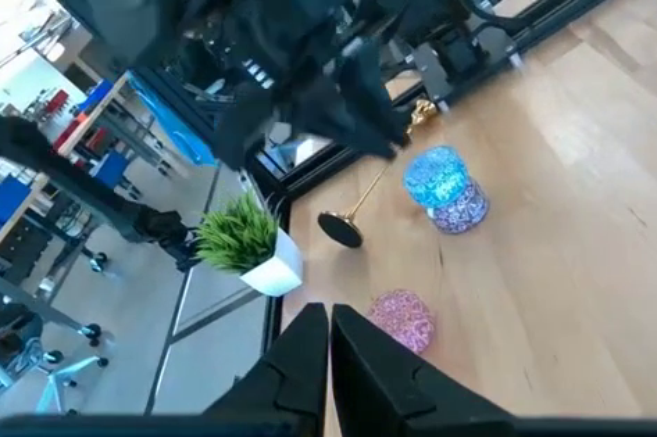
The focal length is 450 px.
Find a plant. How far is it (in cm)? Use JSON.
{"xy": [238, 229], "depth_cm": 57.4}
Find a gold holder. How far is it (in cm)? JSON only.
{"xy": [336, 222], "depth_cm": 56.7}
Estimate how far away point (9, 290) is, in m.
3.240
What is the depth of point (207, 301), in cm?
268.2
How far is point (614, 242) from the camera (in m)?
0.366
